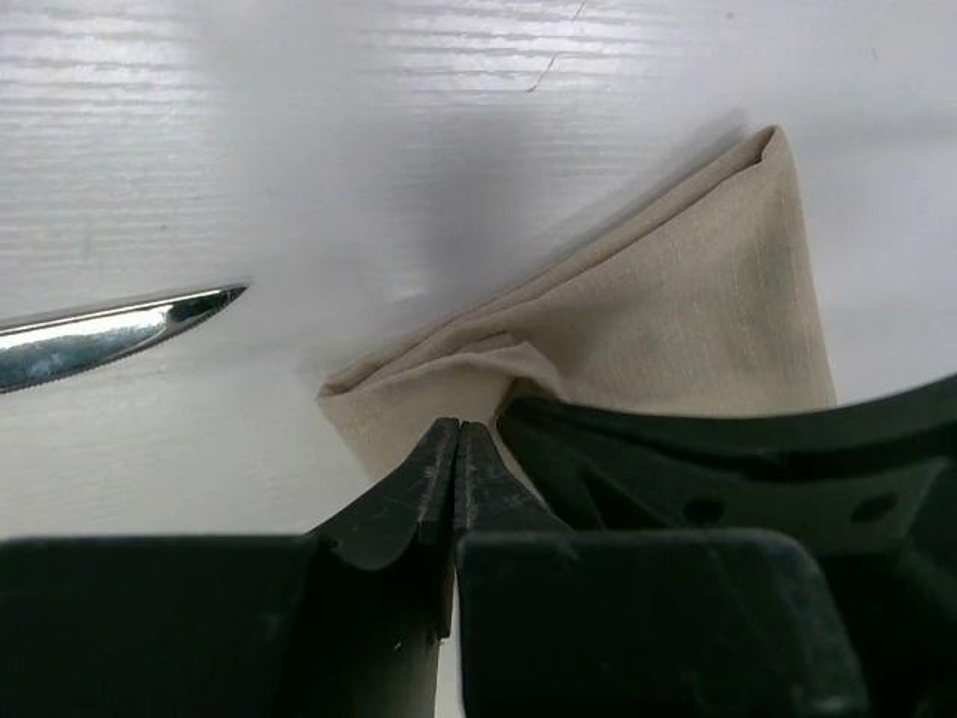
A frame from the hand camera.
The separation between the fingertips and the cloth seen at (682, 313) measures 4.3 inches.
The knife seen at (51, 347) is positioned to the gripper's left.
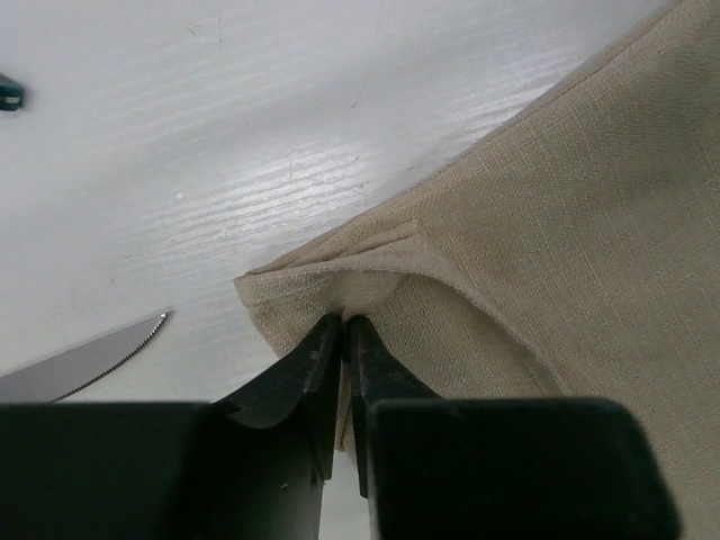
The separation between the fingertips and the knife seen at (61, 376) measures 4.7 inches.
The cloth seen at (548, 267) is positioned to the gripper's right.
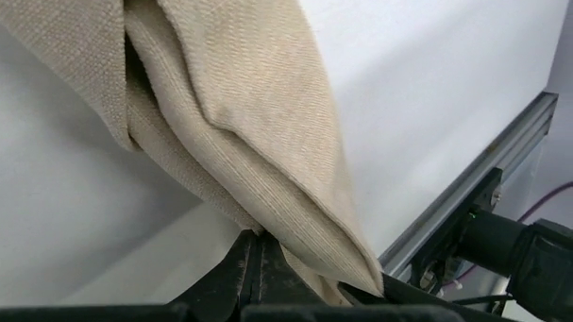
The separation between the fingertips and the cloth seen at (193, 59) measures 2.9 inches.
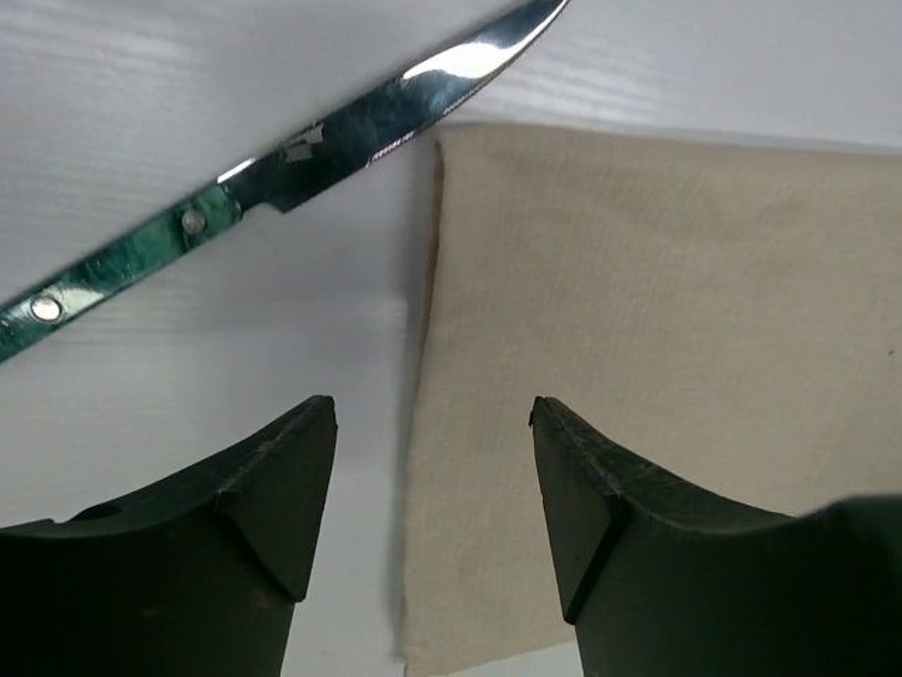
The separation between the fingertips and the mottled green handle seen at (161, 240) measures 3.5 inches.
